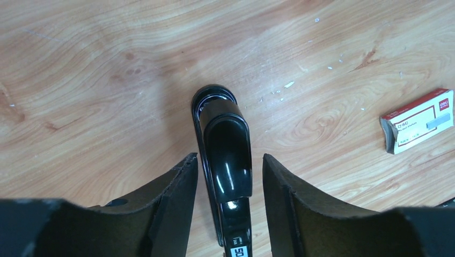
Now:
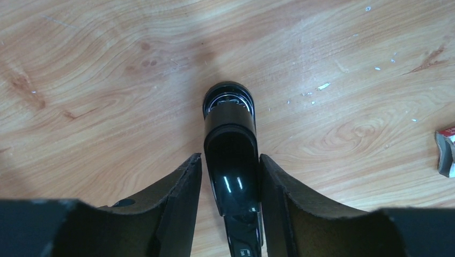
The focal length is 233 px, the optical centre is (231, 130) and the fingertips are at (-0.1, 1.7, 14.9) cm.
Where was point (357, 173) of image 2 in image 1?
[324, 159]
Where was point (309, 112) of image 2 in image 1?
[280, 108]
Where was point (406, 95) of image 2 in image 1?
[354, 88]
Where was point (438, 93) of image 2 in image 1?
[376, 86]
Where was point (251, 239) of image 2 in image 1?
[244, 228]
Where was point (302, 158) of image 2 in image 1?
[277, 149]
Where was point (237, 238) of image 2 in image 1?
[231, 229]
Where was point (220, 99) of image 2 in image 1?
[206, 100]
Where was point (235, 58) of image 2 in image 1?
[212, 63]
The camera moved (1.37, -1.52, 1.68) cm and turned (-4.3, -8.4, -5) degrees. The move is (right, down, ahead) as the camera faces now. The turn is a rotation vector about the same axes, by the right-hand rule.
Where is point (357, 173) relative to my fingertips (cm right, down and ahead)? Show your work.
In image 1: (324, 159)
Lens distortion: small
With the camera's turn undone = (324, 159) rotated by (4.3, 8.4, 5) degrees = (363, 153)
Shift in y = 153 − 173 = -20 px
Pixels from centre = 153 − 130 = 23 px
Depth = (focal length × move down − pixels from centre × move ahead) ÷ shift = (233 × (-1.52) − 23 × 1.68) ÷ (-20) = (-354.16 − 38.64) ÷ (-20) = -392.8 ÷ (-20) = 19.6 cm
Right of the camera = (x − centre x) × depth ÷ focal length = (357 − 231) × 19.6 ÷ 233 = 10.6 cm
Down from the camera = (y − centre y) × depth ÷ focal length = (173 − 130) × 19.6 ÷ 233 = 3.6 cm
From the fingertips = (right, down, depth) − fingertips = (10.6, 3.6, 19.6) − (-0.1, 1.7, 14.9) = (10.7, 1.9, 4.7) cm
Between the fingers? no
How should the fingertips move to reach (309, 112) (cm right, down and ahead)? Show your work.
In image 1: (280, 108)
Lens distortion: small
With the camera's turn undone = (280, 108) rotated by (4.3, 8.4, 5) degrees = (320, 95)
Shift in y = 95 − 112 = -17 px
Pixels from centre = 95 − 130 = -35 px
Depth = (focal length × move down − pixels from centre × move ahead) ÷ shift = (233 × (-1.52) − (-35) × 1.68) ÷ (-17) = (-354.16 − (-58.8)) ÷ (-17) = -295.36 ÷ (-17) = 17.4 cm
Right of the camera = (x − centre x) × depth ÷ focal length = (309 − 231) × 17.4 ÷ 233 = 5.8 cm
Down from the camera = (y − centre y) × depth ÷ focal length = (112 − 130) × 17.4 ÷ 233 = -1.3 cm
From the fingertips = (right, down, depth) − fingertips = (5.8, -1.3, 17.4) − (-0.1, 1.7, 14.9) = (5.9, -3.0, 2.5) cm
Between the fingers? no
